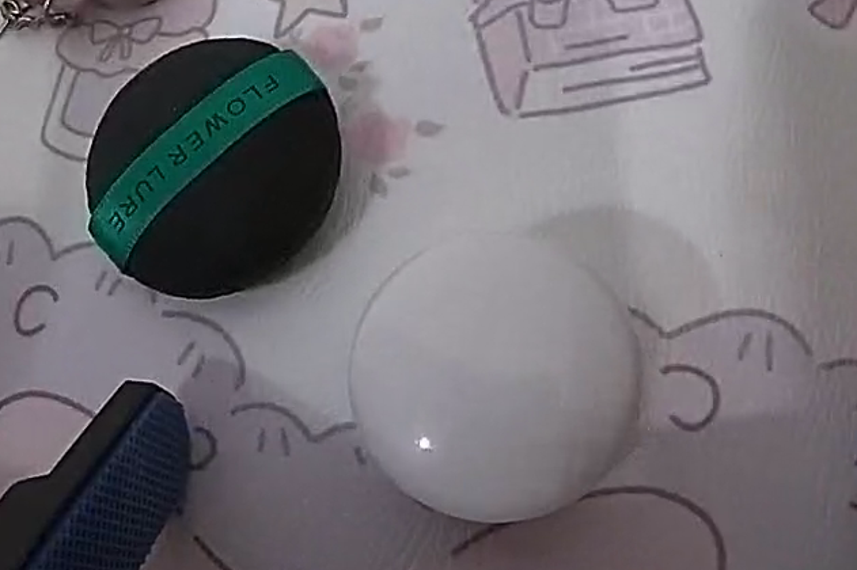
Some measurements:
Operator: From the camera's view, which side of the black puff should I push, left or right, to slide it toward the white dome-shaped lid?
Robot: left
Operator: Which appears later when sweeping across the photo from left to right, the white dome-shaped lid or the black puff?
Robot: the white dome-shaped lid
